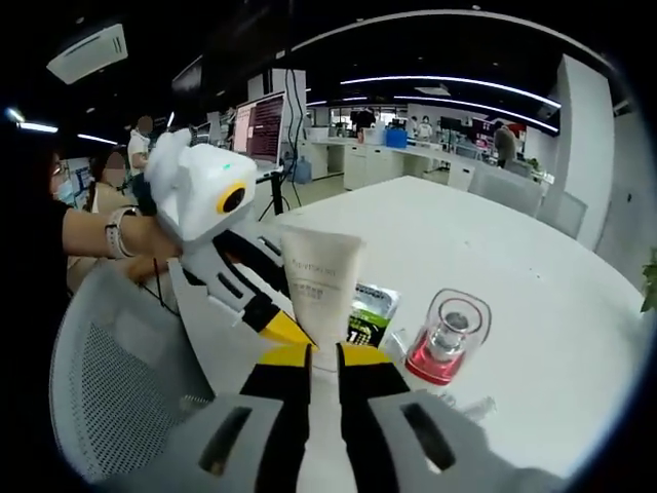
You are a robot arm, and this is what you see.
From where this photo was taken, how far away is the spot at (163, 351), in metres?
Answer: 0.23 metres.
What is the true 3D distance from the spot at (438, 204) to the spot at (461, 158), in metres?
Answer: 2.32 metres.
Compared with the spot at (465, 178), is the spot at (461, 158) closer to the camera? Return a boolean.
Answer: False
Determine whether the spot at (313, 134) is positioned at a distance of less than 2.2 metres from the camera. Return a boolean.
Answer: False
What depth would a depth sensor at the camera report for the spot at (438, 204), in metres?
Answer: 0.71 metres.
